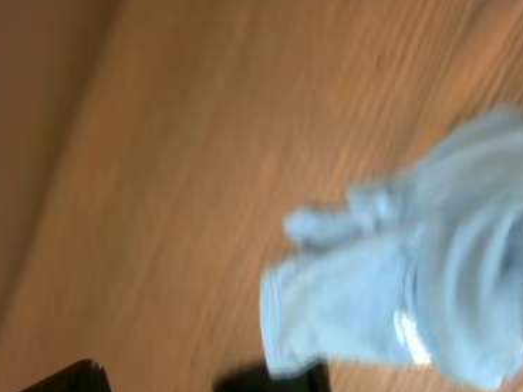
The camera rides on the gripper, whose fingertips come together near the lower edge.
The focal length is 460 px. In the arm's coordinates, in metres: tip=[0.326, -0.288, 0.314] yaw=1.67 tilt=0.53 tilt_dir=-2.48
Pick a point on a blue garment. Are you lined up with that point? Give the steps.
Blue garment: pixel (427, 277)
Where the gripper would land: (431, 270)
Offset right in the picture ~ -0.003 m
Offset up in the picture ~ -0.006 m
Picture right, in the arm's axes = (cos(yaw), sin(yaw)) = (cos(1.67), sin(1.67)) = (-0.099, 0.995)
Picture up, in the arm's axes = (-sin(yaw), cos(yaw)) = (-0.995, -0.099)
Move = offset right * picture right + offset up * picture up = -0.003 * (-0.099, 0.995) + (-0.006) * (-0.995, -0.099) = (0.006, -0.002) m
Goal = tip + move = (0.326, -0.288) + (0.006, -0.002) = (0.332, -0.290) m
Length of the move = sqrt(0.006**2 + (-0.002)**2) = 0.006 m
Lined up (within 0.02 m)? 0.006 < 0.02, so yes
